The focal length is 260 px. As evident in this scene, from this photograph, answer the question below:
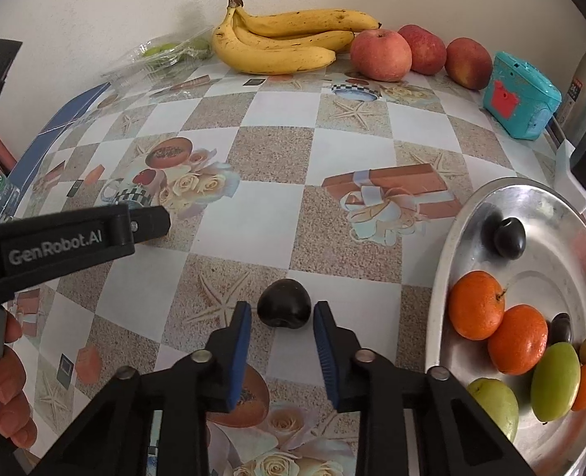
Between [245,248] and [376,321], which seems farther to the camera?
[245,248]

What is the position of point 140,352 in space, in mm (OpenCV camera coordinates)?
(-94, 71, 124)

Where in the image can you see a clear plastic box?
[165,52]

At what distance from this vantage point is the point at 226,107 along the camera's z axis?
0.228 m

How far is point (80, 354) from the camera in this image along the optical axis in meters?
0.121

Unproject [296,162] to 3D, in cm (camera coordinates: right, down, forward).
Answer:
(0.3, -5.6, 18.3)

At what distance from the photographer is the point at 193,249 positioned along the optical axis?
0.156 metres

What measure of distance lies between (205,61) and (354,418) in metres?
0.472

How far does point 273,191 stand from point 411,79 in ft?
0.807

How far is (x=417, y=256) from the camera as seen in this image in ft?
0.465

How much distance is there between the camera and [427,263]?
139mm

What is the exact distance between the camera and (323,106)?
21.4 cm

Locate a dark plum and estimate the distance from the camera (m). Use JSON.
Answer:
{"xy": [284, 303], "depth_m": 0.116}

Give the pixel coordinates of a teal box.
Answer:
[521, 96]

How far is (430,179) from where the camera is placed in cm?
16.7

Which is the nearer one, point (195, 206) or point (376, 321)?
point (376, 321)

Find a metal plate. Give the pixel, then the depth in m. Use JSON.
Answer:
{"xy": [446, 249], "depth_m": 0.108}

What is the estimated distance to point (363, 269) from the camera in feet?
0.463

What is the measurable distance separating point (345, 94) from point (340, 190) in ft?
0.421

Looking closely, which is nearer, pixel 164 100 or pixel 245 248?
pixel 245 248
